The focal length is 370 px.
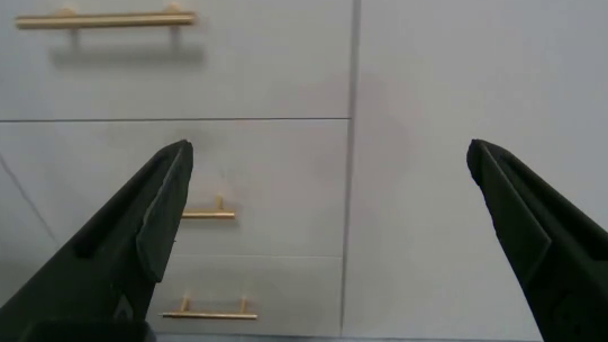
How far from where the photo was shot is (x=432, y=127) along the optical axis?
0.365m

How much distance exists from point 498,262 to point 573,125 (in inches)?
9.45

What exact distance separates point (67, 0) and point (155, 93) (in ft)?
0.330

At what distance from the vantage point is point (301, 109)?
1.172 ft

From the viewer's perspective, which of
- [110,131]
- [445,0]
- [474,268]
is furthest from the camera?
[474,268]

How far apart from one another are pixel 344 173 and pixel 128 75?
0.241m

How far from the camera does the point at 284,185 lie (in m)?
0.428

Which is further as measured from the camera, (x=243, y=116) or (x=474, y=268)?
(x=474, y=268)

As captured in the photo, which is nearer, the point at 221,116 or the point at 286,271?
the point at 221,116

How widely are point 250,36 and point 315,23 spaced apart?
57 mm

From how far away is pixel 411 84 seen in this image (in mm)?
333

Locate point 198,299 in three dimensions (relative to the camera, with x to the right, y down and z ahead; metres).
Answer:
(-0.178, 0.216, 0.622)

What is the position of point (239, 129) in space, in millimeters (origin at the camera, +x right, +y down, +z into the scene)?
(-66, -43, 376)

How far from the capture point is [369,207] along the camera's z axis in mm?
449

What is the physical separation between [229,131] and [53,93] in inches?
6.86

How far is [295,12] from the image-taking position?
0.959ft

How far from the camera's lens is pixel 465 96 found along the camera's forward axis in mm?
340

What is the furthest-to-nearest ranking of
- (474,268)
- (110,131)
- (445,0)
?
(474,268) > (110,131) > (445,0)

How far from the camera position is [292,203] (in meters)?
0.449

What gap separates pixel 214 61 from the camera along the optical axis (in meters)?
0.325

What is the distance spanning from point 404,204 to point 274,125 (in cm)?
18.9

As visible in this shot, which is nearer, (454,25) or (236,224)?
(454,25)

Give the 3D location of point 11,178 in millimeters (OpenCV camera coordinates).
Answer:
(-354, 9, 440)
